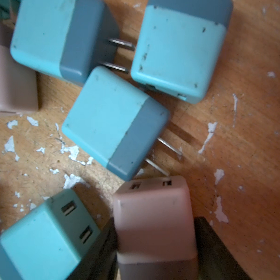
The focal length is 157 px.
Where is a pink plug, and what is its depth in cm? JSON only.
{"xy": [153, 206], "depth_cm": 7.7}
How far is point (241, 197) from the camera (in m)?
0.10
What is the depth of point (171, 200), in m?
0.08
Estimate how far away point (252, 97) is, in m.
0.10
